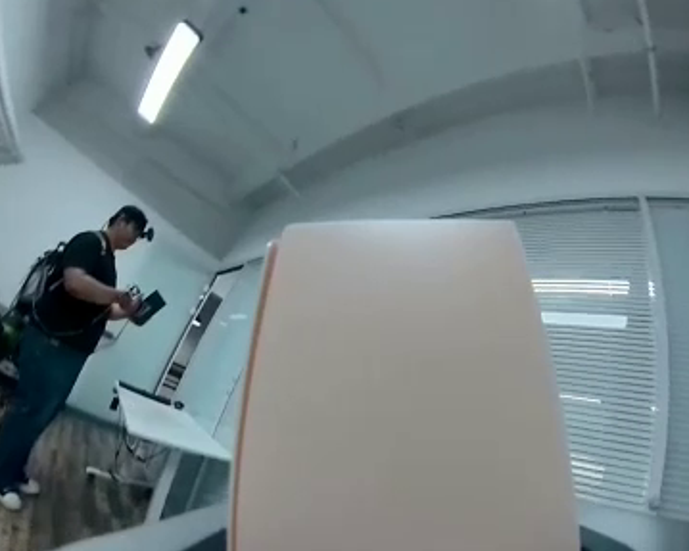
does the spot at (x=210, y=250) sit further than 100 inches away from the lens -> Yes
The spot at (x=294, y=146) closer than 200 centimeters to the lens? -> No
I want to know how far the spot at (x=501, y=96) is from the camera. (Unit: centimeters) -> 199.2 centimeters
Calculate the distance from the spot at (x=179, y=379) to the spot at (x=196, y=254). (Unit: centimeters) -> 168.0 centimeters
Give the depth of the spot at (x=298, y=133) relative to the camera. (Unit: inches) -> 119.9 inches
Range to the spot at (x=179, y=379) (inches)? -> 137.9 inches
